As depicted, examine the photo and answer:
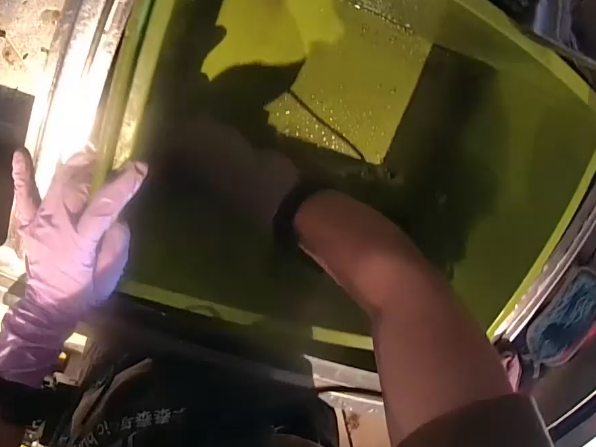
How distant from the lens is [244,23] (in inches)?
18.85

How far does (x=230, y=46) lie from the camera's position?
49.0 centimetres

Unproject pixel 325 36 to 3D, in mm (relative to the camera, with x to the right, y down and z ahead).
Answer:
(46, -243, 511)

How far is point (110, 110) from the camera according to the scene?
24.6 cm

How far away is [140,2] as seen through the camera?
0.213m

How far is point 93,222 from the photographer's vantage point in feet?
0.874

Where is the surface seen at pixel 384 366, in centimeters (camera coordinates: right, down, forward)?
(6.3, 9.7, 27.4)

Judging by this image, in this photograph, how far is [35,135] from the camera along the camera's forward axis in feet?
0.888

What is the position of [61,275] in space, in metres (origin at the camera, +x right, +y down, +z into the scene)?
(-0.182, 0.042, 0.285)

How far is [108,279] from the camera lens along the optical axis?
0.301m

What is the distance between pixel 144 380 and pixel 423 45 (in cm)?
54.7

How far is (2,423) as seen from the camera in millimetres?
236

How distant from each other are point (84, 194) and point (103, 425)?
8.43 inches

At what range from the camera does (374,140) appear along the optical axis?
1.945ft
